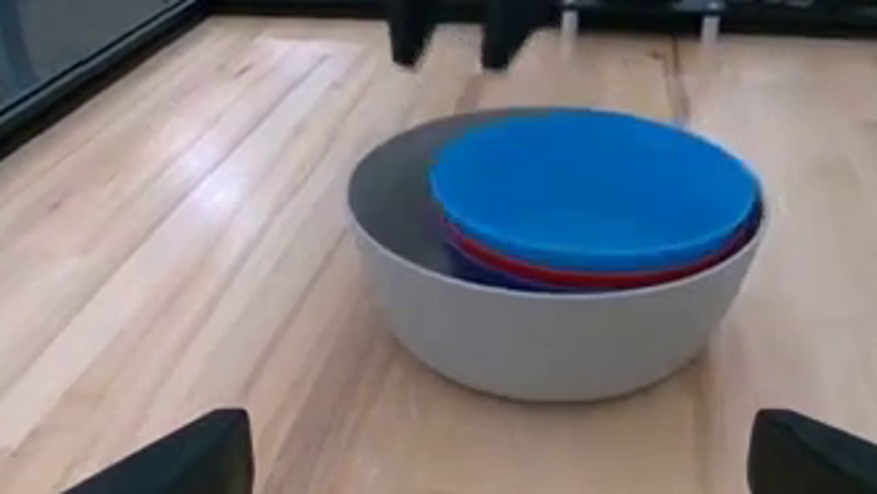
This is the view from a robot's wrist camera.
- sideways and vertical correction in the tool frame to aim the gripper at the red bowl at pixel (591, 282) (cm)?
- Shift 4.1 centimetres right and 3.2 centimetres down.
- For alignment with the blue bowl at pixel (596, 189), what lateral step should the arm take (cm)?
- From here, 5.7 centimetres right.
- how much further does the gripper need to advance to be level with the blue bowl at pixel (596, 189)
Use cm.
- Roughly 24.9 centimetres.
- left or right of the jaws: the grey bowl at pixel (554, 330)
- Right for the grey bowl at pixel (554, 330).
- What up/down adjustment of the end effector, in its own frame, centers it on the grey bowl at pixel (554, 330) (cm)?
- The gripper should go 4.8 centimetres down.
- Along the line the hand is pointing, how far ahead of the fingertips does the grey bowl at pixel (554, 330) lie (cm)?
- 16.3 centimetres in the pointing direction.
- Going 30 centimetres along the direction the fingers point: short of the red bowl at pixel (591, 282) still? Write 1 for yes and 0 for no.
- 0
